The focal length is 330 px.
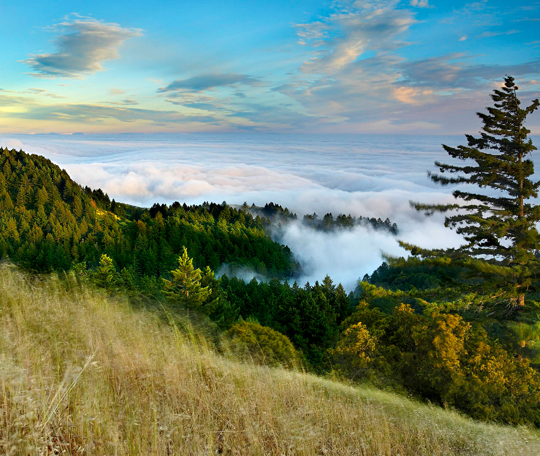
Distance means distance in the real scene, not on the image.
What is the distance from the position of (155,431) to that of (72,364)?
193 centimetres

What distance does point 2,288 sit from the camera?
26.7ft

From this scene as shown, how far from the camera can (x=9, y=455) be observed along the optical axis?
9.77 ft

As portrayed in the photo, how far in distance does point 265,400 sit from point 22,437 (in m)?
2.95

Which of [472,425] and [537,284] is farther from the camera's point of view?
[537,284]

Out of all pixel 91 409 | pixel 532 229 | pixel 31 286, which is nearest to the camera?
pixel 91 409

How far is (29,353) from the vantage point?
484 centimetres

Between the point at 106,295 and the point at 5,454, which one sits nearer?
the point at 5,454

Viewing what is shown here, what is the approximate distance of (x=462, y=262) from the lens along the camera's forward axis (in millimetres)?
14242

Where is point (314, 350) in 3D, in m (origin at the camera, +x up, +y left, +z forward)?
(-14.42, -5.21, 39.16)

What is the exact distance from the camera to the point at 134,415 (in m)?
4.02

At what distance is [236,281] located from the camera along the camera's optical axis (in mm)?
71562

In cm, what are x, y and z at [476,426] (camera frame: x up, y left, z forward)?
(-405, -422, 676)

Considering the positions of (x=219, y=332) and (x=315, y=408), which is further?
(x=219, y=332)

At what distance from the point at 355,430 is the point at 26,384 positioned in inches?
168

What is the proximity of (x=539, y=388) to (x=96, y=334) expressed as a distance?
58.0 ft

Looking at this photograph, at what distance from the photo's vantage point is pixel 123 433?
3686 mm

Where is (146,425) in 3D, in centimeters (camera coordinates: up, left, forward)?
(-229, 143, 384)

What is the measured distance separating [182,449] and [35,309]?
17.3ft

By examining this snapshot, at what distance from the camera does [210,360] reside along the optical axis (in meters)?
6.38

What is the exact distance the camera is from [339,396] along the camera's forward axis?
607 cm

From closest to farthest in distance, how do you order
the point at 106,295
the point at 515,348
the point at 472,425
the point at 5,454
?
the point at 5,454 < the point at 472,425 < the point at 106,295 < the point at 515,348

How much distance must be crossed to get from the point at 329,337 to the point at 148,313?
36118mm
